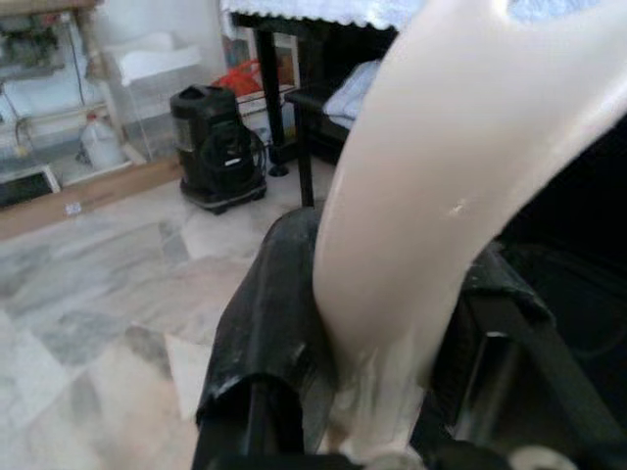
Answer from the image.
Euclidean distance point (411, 403) to point (164, 331) (inches): 42
farther item, point (34, 291) vs point (461, 34): point (34, 291)
point (156, 430) / point (509, 72) distance (inches): 38
line length point (34, 291) to point (461, 34) (inches): 56
larger camera distance point (598, 130) or point (156, 430): point (156, 430)
depth reading for point (411, 403) (inches): 3
nearest pick (point (509, 72), point (164, 331)): point (509, 72)
